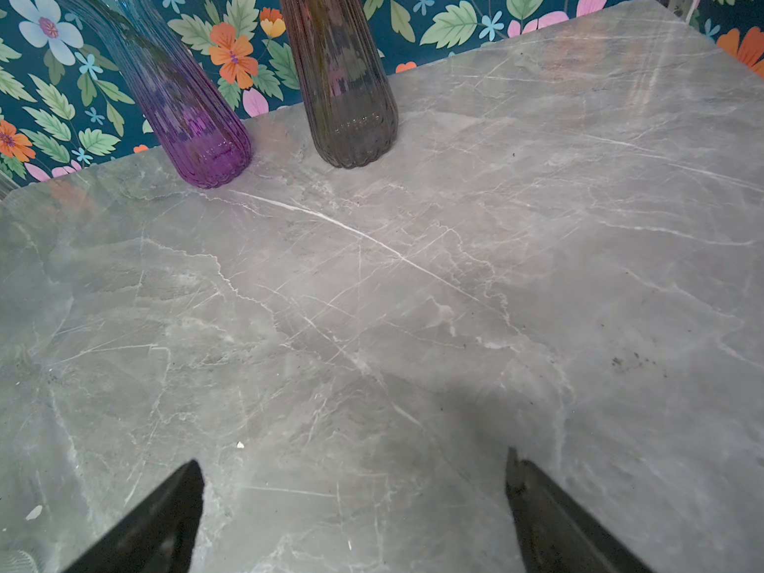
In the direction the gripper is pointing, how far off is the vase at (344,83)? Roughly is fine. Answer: Around 31 centimeters forward.
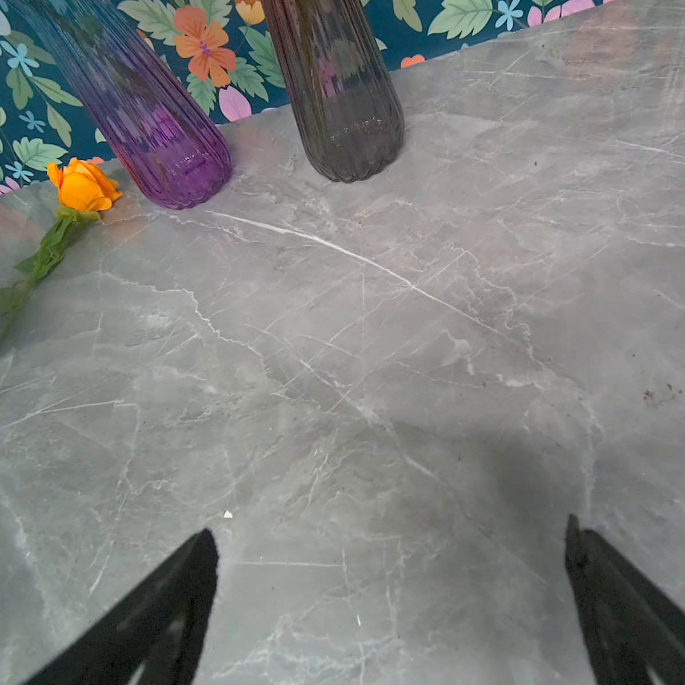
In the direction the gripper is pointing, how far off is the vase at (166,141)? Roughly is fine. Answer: Around 36 centimeters forward.
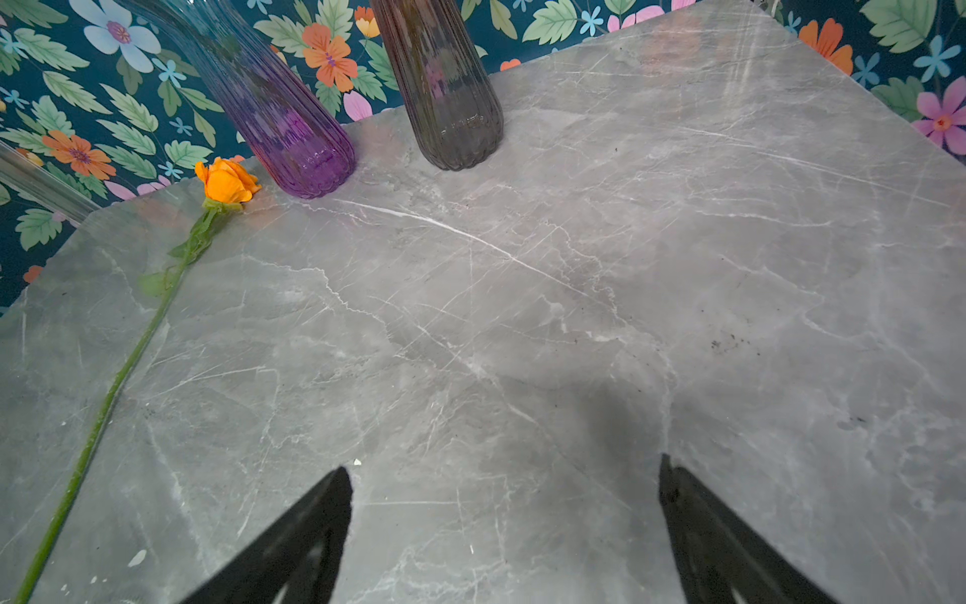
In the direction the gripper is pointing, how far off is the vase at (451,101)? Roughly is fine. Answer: Around 32 centimeters forward.
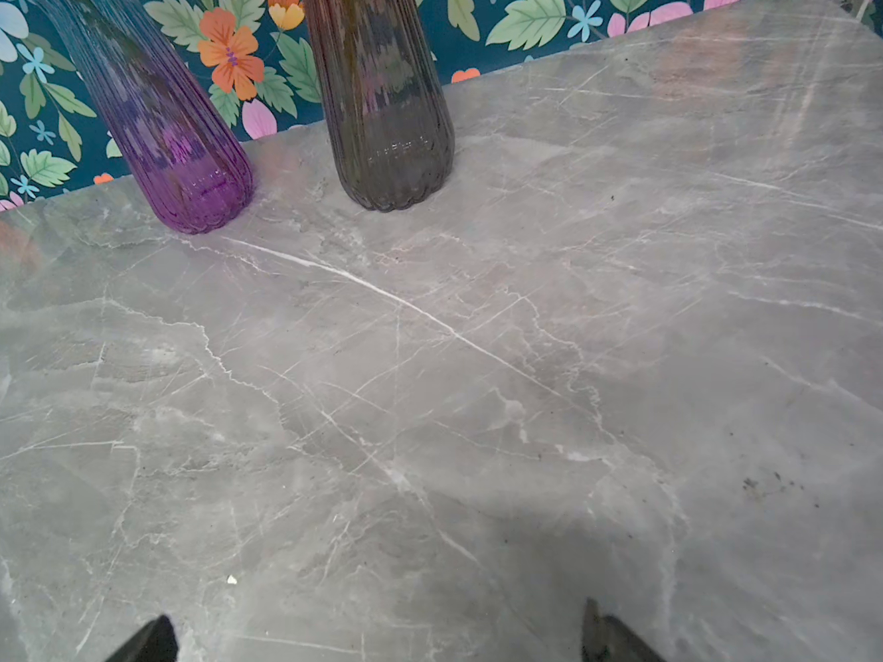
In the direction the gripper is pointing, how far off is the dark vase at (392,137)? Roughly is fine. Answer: Around 32 centimeters forward.
